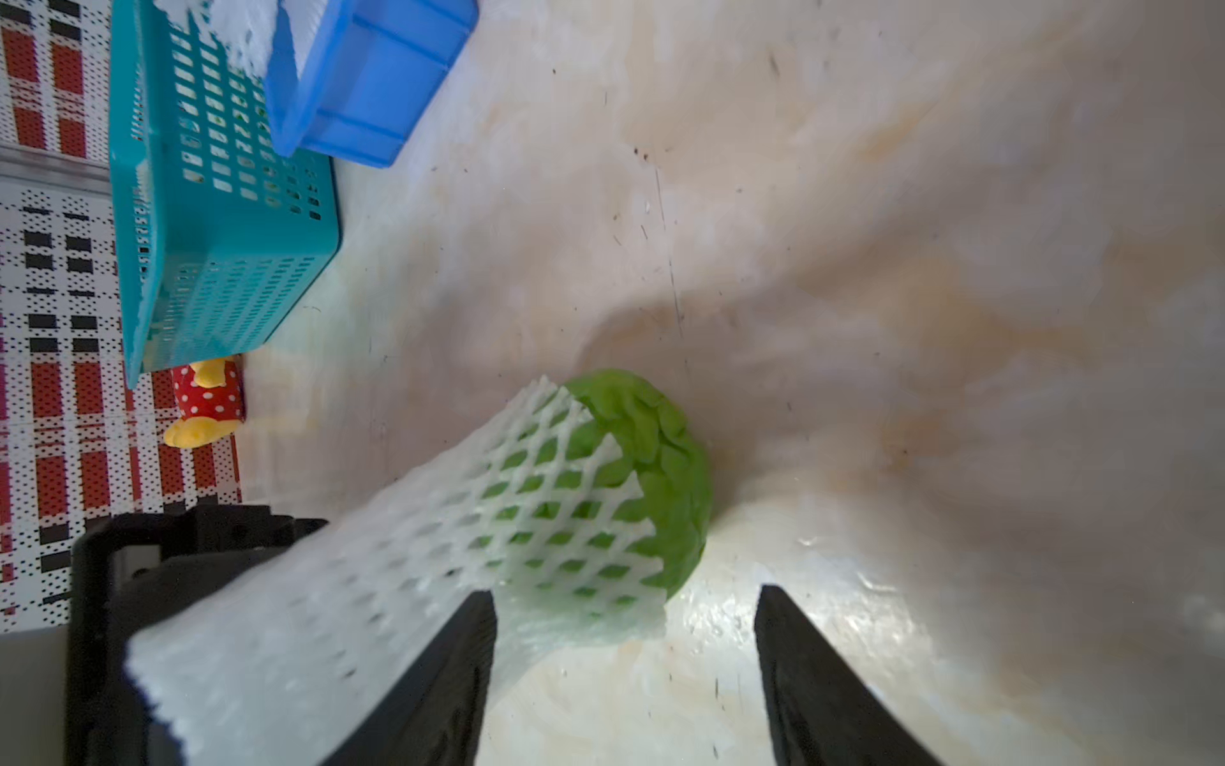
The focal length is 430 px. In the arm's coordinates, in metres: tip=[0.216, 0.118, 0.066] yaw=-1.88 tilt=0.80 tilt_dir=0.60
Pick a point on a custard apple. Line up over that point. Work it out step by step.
Custard apple: pixel (654, 465)
Where the gripper would land: (709, 558)
Error right in the image ≈ -0.010 m
Error up in the image ≈ 0.027 m
Image right, in the arm's axes = (cos(yaw), sin(yaw)) = (cos(-1.88), sin(-1.88)) = (-0.304, -0.953)
Image up, in the arm's axes = (-sin(yaw), cos(yaw)) = (0.953, -0.304)
Move = error right * image right + error up * image up = -0.010 * (-0.304, -0.953) + 0.027 * (0.953, -0.304) = (0.029, 0.001) m
Goal = tip + move = (0.216, 0.118) + (0.029, 0.001) = (0.245, 0.119) m
Length of the move = sqrt(0.029^2 + 0.001^2) = 0.029 m
Lined up to begin with (within 0.02 m)? 0.029 >= 0.02, so no
